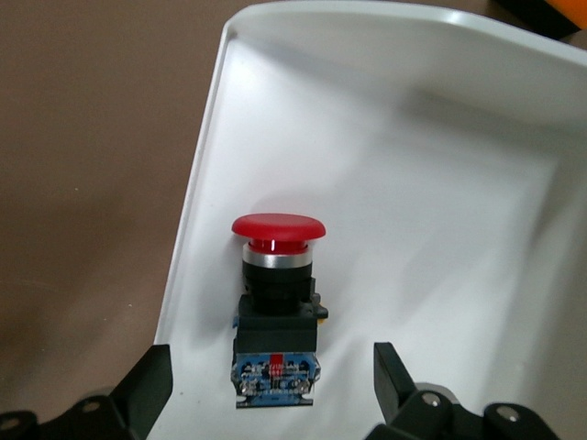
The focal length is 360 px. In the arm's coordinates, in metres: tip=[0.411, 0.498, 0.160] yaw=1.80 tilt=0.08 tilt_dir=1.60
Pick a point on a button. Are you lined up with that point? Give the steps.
Button: pixel (276, 307)
Going straight down, the gripper lands at: (272, 350)
Offset right in the picture ≈ 0.002 m
Offset up in the picture ≈ 0.023 m
Picture right, in the arm's axes = (cos(yaw), sin(yaw)) = (cos(1.80), sin(1.80)) = (-0.227, 0.974)
Picture up, in the arm's axes = (-sin(yaw), cos(yaw)) = (-0.974, -0.227)
Move = offset right * picture right + offset up * picture up = 0.002 * (-0.227, 0.974) + 0.023 * (-0.974, -0.227) = (-0.023, -0.003) m
Target = tip + move = (0.411, 0.498) + (-0.023, -0.003) = (0.388, 0.495) m
Distance to move = sqrt((-0.023)^2 + (-0.003)^2) = 0.023 m
Lined up (within 0.02 m)? 0.023 >= 0.02, so no
